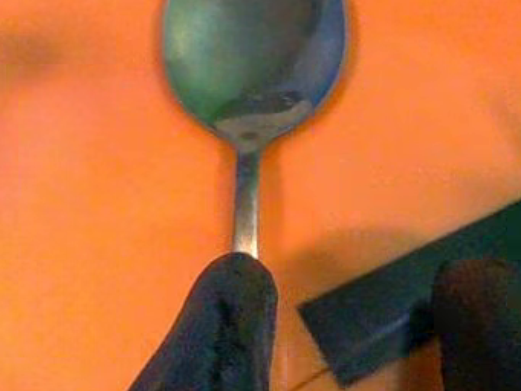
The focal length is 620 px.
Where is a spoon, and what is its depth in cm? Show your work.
Pixel: (255, 14)
Endpoints: (163, 34), (320, 103)
Span in the image = sqrt((320 - 163)^2 + (103 - 34)^2) = 171 px
True span ≈ 3.7 cm
Distance = focal length * true span / span in the image = 620 * 3.7 / 171 = 13.4 cm
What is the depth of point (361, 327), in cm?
10.6
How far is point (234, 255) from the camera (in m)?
0.10
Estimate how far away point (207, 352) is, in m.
0.07
